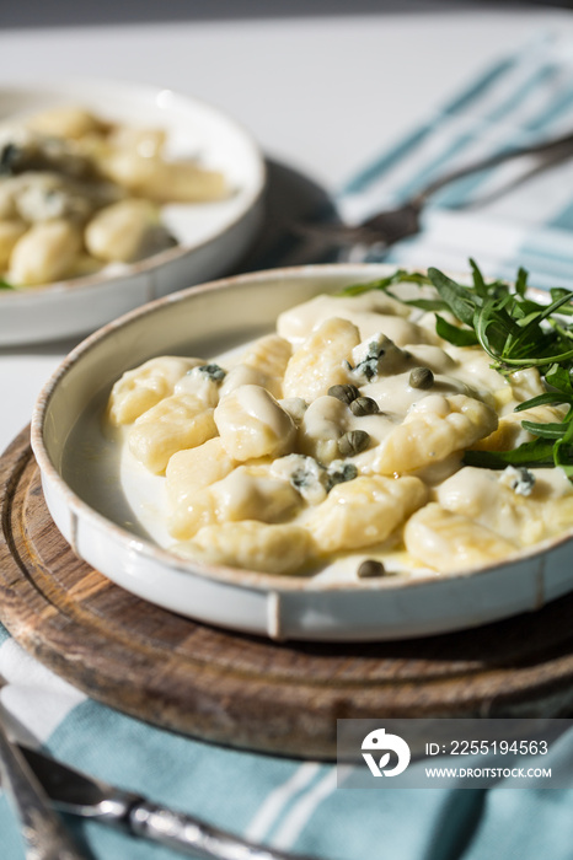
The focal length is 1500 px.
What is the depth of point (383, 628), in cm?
39.0
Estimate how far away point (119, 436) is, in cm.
47.8
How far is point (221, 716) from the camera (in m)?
0.390
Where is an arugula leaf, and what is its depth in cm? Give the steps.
Location: (517, 456)
Opposite edges: (464, 461), (572, 451)
Span in the image = √((572 - 464)² + (461 - 451)²) = 108 px
Real span ≈ 3.1 cm
Depth = focal length × real span / span in the image = 1500 × 3.1 / 108 = 43.1 cm
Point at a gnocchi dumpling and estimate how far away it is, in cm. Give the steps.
Location: (430, 434)
Opposite edges: (359, 467), (490, 407)
Span in the image = √((490 - 359)² + (467 - 407)²) = 144 px
Real span ≈ 4.1 cm
Depth = focal length × real span / span in the image = 1500 × 4.1 / 144 = 42.7 cm
